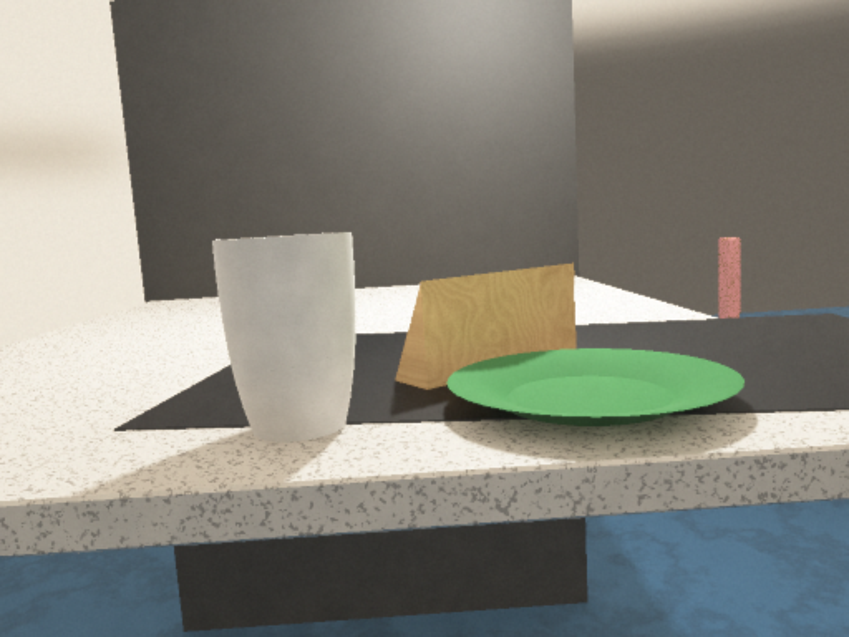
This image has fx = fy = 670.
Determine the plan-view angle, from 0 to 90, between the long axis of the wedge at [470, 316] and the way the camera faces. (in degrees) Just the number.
55
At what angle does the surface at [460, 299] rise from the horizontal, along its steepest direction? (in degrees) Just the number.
90
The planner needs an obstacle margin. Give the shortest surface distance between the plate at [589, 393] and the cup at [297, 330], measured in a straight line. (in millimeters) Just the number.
59
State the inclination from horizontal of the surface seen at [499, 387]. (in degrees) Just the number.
24
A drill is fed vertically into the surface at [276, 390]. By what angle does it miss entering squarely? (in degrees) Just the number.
80
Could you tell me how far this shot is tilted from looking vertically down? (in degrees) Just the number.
82
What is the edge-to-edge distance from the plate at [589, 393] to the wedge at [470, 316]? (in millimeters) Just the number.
13
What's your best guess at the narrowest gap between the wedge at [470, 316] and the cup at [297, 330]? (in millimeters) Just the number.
68
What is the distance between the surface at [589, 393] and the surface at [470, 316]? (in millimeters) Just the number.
112
